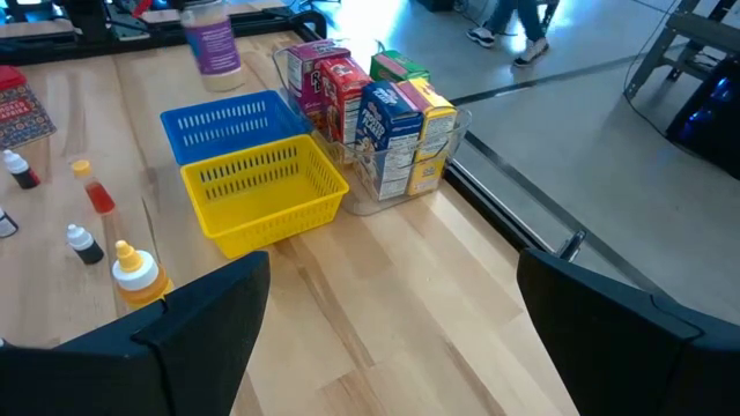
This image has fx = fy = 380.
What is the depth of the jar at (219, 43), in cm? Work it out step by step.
True size ≈ 4.3 cm
Edges: (192, 50), (234, 40)
Size in pixels = sqrt((234 - 192)^2 + (50 - 40)^2) = 43 px
Depth = focal length * true size / size in pixels = 380 * 4.3 / 43 = 38.0 cm
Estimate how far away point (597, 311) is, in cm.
7.7
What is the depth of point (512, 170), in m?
1.933
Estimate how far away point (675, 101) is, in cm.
258.7
